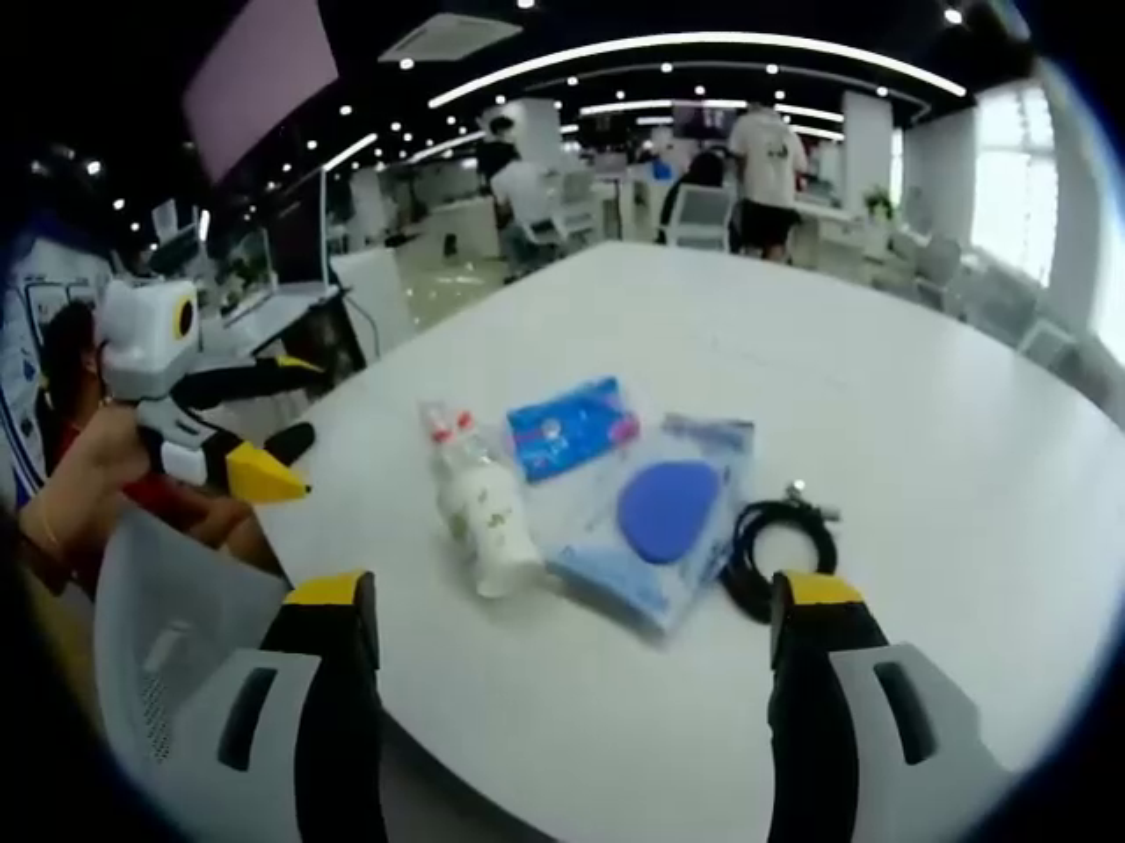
The blue packet @ (572, 429) — real length? In cm, please. A rough figure will do. Say it as you would aloud.
twelve centimetres
